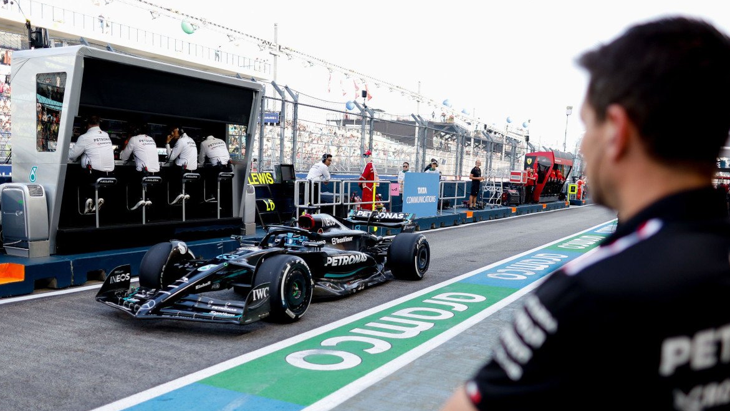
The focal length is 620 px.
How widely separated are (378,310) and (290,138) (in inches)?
315

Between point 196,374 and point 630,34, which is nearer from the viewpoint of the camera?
point 630,34

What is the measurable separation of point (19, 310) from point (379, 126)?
12.2 m

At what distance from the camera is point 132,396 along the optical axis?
4.14 metres

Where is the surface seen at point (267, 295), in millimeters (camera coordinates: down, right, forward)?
(849, -913, 5774)

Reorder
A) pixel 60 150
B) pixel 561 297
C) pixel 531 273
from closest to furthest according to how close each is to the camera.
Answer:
pixel 561 297
pixel 60 150
pixel 531 273

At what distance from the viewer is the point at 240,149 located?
11.1 m

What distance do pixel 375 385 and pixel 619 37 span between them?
386 cm

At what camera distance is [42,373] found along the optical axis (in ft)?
14.8

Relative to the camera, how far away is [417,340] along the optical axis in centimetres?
575

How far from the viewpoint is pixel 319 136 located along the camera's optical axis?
15.1m

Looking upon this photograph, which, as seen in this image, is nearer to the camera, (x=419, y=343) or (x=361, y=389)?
(x=361, y=389)

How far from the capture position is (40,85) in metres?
8.03

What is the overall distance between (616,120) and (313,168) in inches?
492

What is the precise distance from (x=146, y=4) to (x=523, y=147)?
18186 millimetres

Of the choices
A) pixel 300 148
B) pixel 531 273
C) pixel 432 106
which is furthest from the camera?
pixel 432 106

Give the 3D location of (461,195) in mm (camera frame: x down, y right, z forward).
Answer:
(-334, 3268, 21143)

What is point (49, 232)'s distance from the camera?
7.84 meters

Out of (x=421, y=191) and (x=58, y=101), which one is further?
(x=421, y=191)

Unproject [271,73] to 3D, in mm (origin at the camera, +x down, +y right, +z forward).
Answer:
(-6905, -4924, 32711)

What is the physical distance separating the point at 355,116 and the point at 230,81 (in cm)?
595

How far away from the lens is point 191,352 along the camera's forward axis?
203 inches

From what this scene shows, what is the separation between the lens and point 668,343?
858mm
